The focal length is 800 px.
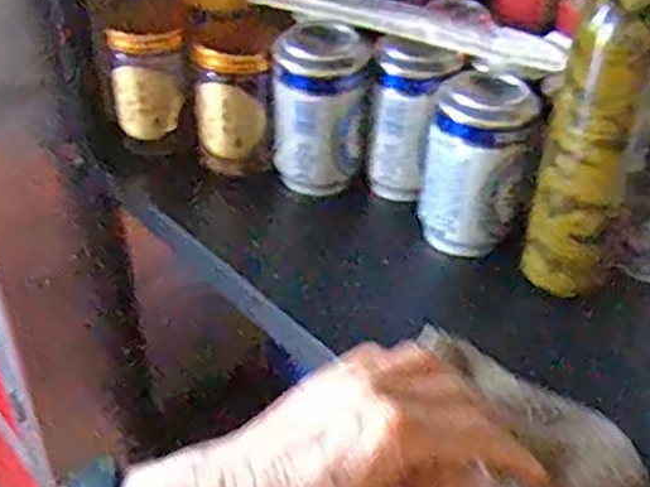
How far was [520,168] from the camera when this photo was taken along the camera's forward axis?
0.510m

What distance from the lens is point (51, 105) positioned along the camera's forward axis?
0.640 metres

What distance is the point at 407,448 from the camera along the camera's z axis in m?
0.353

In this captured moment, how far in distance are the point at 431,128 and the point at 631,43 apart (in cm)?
14.9

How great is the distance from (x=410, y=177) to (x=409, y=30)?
0.332ft

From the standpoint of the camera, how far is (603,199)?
0.472m

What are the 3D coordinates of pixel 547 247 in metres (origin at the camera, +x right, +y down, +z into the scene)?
(0.142, 0.003, 0.506)

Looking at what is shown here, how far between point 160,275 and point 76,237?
0.300ft

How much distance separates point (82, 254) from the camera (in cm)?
73.8

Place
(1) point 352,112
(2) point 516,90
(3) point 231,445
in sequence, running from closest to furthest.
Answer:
(3) point 231,445 < (2) point 516,90 < (1) point 352,112

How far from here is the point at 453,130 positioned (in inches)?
19.83

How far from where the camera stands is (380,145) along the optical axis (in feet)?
1.887

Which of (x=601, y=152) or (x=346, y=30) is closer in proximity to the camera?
(x=601, y=152)

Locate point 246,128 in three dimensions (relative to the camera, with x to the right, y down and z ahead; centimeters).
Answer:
(-5.7, -8.4, 59.4)

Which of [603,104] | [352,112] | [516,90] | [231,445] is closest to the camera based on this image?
[231,445]

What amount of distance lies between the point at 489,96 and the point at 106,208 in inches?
14.69

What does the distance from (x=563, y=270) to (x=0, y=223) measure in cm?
46.0

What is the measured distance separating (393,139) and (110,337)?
1.256 ft

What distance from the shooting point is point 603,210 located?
0.477 m

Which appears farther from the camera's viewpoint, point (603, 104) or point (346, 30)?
point (346, 30)

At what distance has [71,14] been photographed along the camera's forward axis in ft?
1.963

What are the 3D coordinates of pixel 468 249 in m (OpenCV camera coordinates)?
(0.099, 0.004, 0.550)

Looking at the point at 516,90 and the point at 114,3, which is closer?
the point at 516,90
